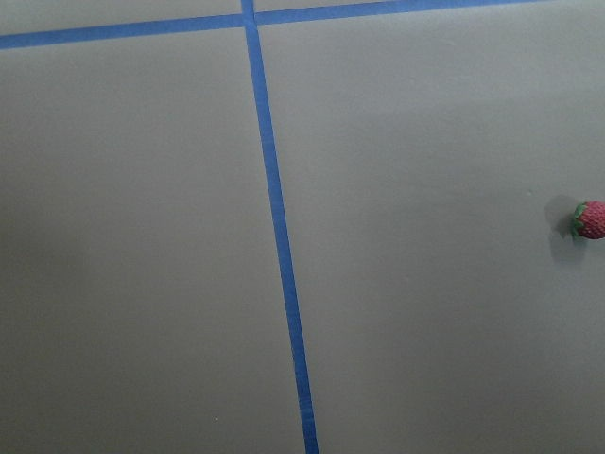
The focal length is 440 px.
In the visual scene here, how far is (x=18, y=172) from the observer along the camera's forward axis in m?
0.310

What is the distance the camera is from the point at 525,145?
357mm

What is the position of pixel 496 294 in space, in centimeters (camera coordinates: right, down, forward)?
(15.6, 5.2, 35.4)

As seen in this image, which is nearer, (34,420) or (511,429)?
(34,420)

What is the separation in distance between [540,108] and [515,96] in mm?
24

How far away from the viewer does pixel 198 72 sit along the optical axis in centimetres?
32.5

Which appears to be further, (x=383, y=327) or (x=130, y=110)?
(x=383, y=327)

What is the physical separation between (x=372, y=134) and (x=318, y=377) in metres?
0.192

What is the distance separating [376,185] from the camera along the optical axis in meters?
0.341

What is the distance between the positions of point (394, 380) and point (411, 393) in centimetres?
1.8

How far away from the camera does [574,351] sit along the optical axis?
0.363 meters

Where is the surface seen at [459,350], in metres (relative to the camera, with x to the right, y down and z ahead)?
(0.125, 0.096, 0.350)

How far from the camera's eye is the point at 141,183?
32.0 cm

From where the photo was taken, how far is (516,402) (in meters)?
0.356

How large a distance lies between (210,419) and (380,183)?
0.219 metres

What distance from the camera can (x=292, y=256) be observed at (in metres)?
0.334

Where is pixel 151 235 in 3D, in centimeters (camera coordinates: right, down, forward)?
(-11.0, 0.4, 32.1)

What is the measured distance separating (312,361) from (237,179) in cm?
15.0

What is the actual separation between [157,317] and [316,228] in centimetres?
13.4

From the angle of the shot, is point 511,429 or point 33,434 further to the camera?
point 511,429

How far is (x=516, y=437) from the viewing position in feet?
1.169
